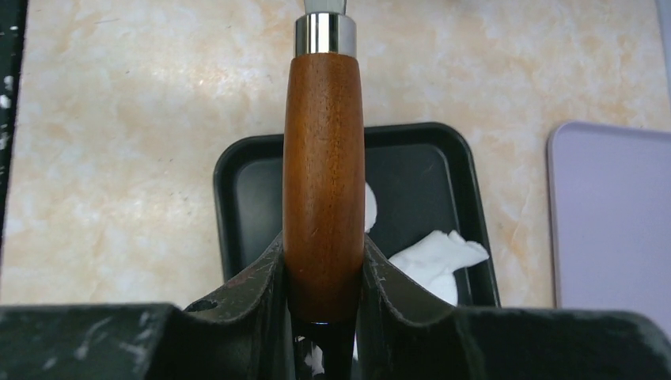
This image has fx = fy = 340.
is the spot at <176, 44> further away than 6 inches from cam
Yep
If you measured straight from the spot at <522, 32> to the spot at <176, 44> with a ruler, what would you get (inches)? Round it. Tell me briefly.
About 15 inches.
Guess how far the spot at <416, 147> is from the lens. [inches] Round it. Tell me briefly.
Estimated at 14 inches.
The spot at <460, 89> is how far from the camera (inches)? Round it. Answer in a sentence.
Its depth is about 14 inches.
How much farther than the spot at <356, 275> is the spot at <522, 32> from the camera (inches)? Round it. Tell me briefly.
Approximately 11 inches.
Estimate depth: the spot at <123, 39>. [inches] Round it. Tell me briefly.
Looks like 12 inches.
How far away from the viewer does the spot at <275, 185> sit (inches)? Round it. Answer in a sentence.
It's roughly 12 inches from the lens.
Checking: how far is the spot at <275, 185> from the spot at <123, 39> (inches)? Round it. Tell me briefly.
approx 7 inches
